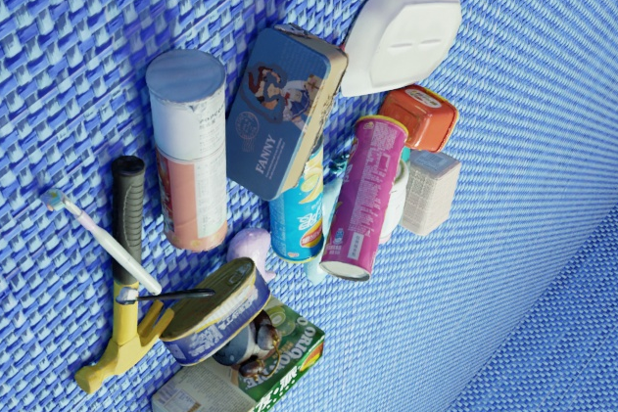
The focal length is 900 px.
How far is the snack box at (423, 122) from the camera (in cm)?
124.8
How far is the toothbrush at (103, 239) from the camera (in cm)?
84.8
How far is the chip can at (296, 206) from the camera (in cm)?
109.9
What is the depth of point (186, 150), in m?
0.835
